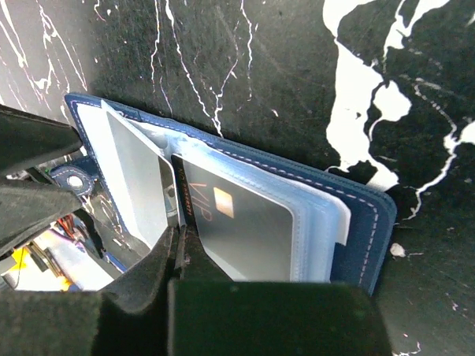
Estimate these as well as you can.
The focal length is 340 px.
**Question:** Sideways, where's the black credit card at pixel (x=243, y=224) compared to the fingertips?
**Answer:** Right: 25 mm

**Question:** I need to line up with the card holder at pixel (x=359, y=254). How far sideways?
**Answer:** Right: 55 mm

